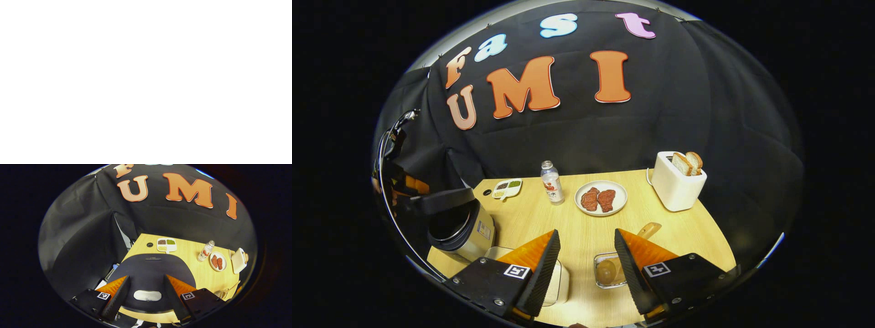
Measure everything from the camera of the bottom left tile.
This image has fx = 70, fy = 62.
[request] What's the z-distance of the spot at pixel (191, 292) from the camera? Tell me briefly.
[reply] 6.6 cm from the camera.
[request] Of the spot at pixel (136, 206) and the wooden counter seen at (196, 275), which is a longer way from the camera? Answer in a sentence.
[reply] That's the spot at pixel (136, 206).
[request] What's the distance between the wooden counter seen at (196, 275) and the small bottle seen at (206, 251)? Tell me briefly.
[reply] Around 18.5 cm, point to point.
[request] I'm trying to figure out if the spot at pixel (148, 234) or the small bottle seen at (206, 251) is closer to the camera. Which? Answer in a sentence.
[reply] The small bottle seen at (206, 251) is nearer the lens.
[request] Which is closer: the spot at pixel (99, 273), the spot at pixel (197, 269)? Answer in a sentence.
[reply] It looks like the spot at pixel (197, 269) is nearer.
[request] Could you check if the spot at pixel (167, 225) is closer to the camera than 30 cm? Yes or no?
[reply] no
[request] Distance of the spot at pixel (166, 229) from the lens? Answer in a sentence.
[reply] It's roughly 61.8 cm from the lens.
